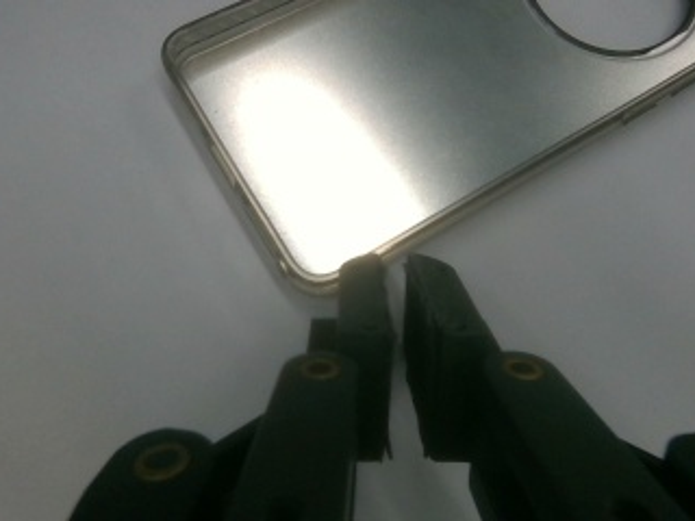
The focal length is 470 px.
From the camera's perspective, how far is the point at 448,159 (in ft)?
0.419

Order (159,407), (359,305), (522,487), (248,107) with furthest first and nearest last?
(248,107), (159,407), (359,305), (522,487)

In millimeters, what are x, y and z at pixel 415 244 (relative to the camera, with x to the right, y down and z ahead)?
(17, -4, 120)

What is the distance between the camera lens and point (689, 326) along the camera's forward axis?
119 mm

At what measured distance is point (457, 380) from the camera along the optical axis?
0.070 meters

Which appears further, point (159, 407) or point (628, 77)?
point (628, 77)

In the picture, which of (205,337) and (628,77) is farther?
(628,77)

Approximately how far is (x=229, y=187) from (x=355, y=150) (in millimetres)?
35

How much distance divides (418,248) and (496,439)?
64 millimetres

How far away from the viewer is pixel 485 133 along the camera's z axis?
0.428 feet

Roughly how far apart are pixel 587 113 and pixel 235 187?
0.101 metres

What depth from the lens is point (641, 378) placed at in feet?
0.376

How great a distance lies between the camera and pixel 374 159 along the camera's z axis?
0.415ft

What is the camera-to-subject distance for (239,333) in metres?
0.112

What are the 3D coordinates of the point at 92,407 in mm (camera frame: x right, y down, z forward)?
(-57, 33, 106)

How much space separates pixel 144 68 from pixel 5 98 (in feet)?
0.120

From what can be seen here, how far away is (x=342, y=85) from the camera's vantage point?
13.2cm

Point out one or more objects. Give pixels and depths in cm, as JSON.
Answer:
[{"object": "grey phone case", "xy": [455, 120], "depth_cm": 13.1}]
